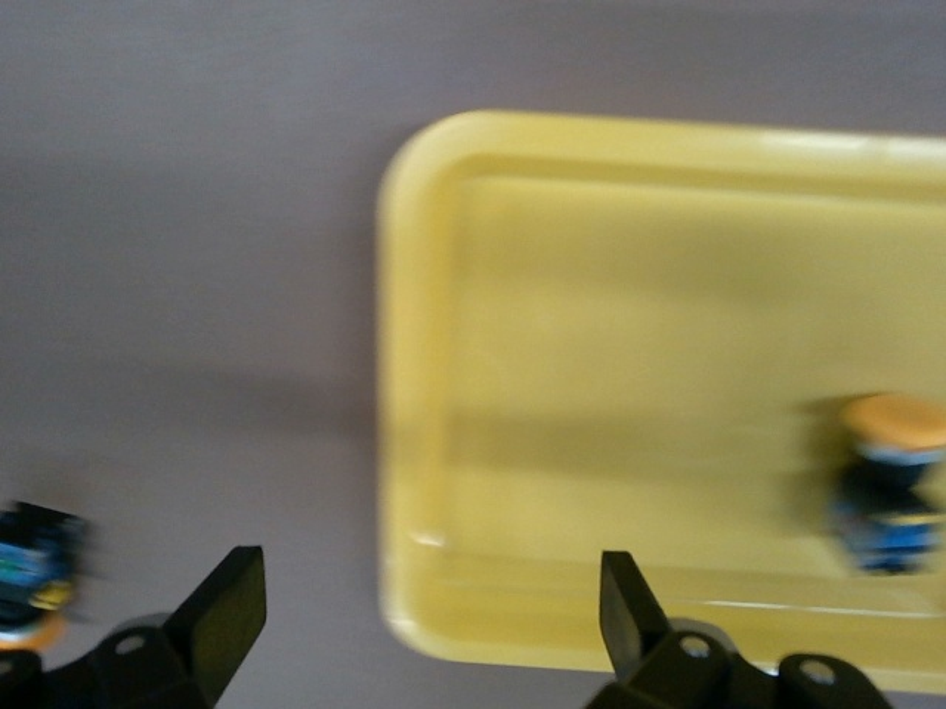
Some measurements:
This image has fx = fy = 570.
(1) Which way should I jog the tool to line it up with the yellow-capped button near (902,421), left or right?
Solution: right
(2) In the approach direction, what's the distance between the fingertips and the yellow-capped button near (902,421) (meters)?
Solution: 0.081 meters
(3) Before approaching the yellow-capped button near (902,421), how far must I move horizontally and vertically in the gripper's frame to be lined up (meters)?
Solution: right: 0.194 meters, up: 0.022 meters
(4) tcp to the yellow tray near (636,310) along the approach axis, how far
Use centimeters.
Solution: 9.6 centimeters
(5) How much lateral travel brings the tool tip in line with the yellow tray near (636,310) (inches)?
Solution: right: 3.2 inches
